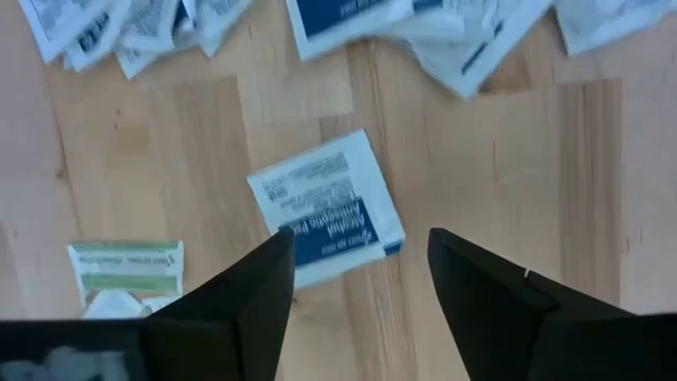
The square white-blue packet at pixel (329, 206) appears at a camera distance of 5 inches.
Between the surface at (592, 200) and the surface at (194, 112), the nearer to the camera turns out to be the surface at (592, 200).
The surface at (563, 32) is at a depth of 4 inches.
